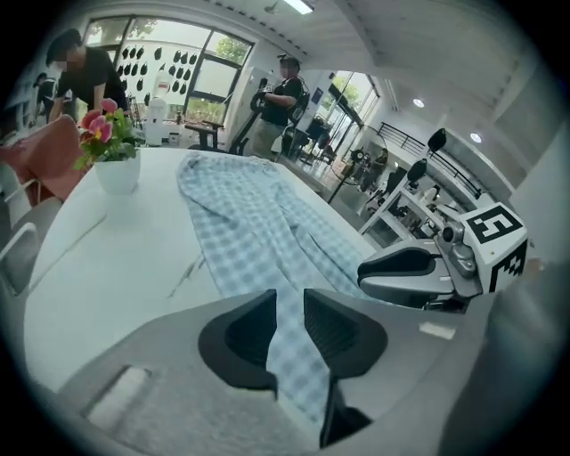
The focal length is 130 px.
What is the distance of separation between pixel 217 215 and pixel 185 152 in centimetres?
33.3

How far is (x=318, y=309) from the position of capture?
8.9 cm

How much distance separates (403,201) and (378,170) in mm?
2577

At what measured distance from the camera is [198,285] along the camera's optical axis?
0.416 ft

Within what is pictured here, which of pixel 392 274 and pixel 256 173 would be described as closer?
pixel 392 274

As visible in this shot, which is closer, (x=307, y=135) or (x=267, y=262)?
(x=267, y=262)

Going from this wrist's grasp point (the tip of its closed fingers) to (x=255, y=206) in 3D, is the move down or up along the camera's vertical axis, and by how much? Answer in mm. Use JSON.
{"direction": "up", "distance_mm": 90}

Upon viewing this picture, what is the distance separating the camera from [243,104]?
204.0cm

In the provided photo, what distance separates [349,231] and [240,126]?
120.04 inches

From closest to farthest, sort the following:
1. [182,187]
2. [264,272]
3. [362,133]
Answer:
[264,272]
[182,187]
[362,133]

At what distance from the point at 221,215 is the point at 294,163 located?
344.2 cm

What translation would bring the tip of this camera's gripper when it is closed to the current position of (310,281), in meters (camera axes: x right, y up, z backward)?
(0.027, -0.034, -0.081)

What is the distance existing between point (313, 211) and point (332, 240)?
9.5cm

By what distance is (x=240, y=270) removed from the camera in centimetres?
16.4

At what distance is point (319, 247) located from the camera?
25.4cm

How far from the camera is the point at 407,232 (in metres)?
1.346

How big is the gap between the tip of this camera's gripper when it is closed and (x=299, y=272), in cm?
9.1

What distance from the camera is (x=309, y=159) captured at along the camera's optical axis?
13.856 ft

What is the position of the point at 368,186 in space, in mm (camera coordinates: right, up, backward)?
(2807, 1279, -4178)

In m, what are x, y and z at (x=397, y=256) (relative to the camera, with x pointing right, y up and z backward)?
(0.140, -0.041, -0.140)

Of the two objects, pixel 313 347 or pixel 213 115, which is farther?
pixel 213 115

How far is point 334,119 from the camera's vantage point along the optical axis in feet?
13.762

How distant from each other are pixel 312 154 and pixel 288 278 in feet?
15.654

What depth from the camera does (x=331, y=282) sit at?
8.23 inches

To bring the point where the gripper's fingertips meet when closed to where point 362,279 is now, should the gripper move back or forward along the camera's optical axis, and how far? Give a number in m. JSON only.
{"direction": "forward", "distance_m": 0.029}

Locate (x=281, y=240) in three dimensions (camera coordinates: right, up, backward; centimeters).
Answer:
(-0.9, -2.9, -23.2)

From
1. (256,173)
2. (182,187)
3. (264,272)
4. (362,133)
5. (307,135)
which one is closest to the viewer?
(264,272)
